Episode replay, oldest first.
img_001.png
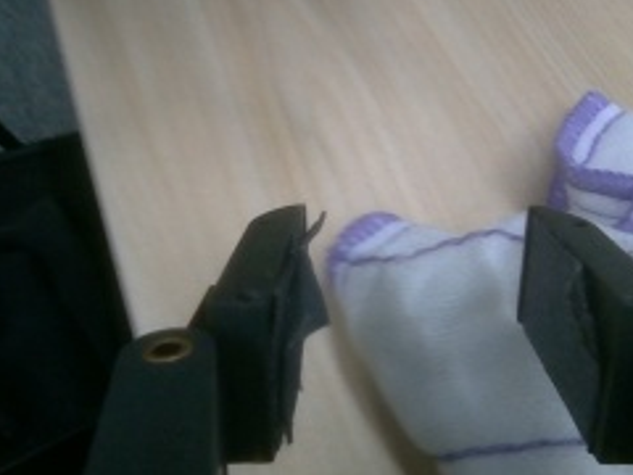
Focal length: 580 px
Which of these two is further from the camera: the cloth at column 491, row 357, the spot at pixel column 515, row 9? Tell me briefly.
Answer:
Probably the spot at pixel column 515, row 9.
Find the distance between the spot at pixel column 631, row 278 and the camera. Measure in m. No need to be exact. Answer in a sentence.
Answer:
It's 0.07m away.
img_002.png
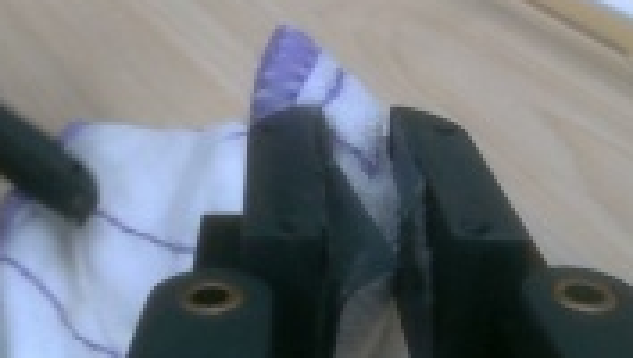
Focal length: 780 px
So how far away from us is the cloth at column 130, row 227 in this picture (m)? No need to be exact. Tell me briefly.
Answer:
Around 0.23m.
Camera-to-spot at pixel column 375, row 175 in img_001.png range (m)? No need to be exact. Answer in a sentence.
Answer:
It's roughly 0.16m from the lens.
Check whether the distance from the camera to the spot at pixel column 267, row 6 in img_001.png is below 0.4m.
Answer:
yes
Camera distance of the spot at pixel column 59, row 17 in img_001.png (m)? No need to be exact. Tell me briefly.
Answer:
Roughly 0.19m.
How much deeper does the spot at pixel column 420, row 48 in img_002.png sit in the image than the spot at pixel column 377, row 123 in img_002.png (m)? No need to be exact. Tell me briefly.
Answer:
Around 0.18m, I think.
